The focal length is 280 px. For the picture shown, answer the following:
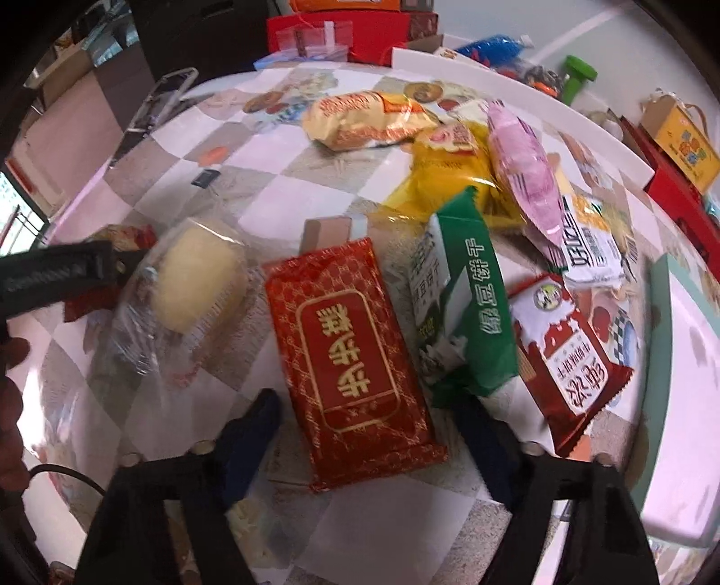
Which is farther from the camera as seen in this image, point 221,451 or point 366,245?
point 366,245

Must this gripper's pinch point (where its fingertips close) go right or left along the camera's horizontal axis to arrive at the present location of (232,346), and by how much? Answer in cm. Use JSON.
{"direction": "left", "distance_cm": 6.8}

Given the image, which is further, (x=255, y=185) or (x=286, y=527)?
(x=255, y=185)

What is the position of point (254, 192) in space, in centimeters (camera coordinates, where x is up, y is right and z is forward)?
(8.6, -7.6, 16.6)

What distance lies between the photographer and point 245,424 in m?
0.083

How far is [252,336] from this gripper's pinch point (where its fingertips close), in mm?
63

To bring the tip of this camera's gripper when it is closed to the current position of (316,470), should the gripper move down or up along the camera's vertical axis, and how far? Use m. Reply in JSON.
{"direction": "down", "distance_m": 0.027}

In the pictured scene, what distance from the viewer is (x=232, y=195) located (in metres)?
0.166

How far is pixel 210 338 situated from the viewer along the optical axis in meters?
0.113

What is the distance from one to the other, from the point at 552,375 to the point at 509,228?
7.6 cm

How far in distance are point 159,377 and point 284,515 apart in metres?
0.099

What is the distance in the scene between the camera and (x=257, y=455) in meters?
0.085

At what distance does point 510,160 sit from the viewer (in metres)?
0.107

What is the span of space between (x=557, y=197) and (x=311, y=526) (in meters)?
0.192

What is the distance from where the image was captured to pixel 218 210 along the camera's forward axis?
16.1 cm

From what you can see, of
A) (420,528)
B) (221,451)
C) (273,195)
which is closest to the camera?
(221,451)

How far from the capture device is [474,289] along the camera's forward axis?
9.4 cm

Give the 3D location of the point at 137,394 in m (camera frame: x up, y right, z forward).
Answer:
(-0.045, -0.133, 0.116)

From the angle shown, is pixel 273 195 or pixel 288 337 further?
pixel 273 195

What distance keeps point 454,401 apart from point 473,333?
0.035 metres

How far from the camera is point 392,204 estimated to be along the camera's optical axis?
151mm

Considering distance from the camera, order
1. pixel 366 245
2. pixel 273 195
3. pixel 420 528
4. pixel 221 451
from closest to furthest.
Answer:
pixel 221 451, pixel 420 528, pixel 366 245, pixel 273 195

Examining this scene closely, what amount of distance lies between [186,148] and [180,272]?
0.197 m

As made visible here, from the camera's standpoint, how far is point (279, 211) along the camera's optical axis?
0.159 m

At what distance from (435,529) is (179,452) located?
13.1 cm

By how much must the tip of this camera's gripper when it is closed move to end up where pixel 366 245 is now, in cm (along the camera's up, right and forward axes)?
(7.4, 0.0, 1.2)

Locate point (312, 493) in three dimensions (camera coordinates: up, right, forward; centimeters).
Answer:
(-7.9, -2.3, 10.4)
